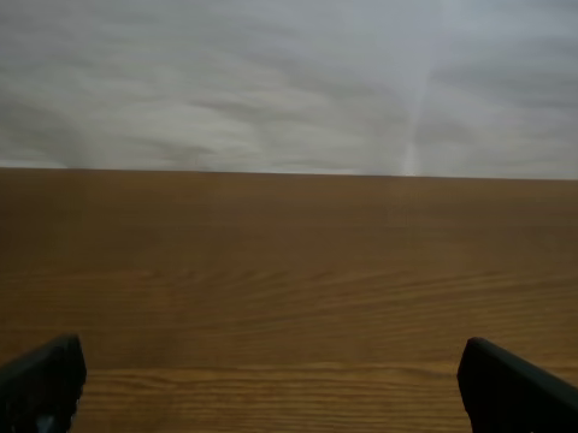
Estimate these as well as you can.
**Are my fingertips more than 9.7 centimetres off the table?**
Yes.

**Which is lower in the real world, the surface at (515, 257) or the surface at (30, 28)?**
surface at (515, 257)

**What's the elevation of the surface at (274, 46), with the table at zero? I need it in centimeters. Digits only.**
19.6

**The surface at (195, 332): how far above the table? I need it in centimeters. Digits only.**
0.0

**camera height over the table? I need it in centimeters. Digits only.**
25.8

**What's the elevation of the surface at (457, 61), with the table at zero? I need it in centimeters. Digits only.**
18.5

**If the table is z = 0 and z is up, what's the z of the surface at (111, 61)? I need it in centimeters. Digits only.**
16.9

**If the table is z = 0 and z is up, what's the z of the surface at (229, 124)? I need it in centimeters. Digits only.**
8.0

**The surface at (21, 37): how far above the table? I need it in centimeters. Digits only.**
19.8

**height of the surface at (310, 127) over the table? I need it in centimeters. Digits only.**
7.8

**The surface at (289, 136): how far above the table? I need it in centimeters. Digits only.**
6.3

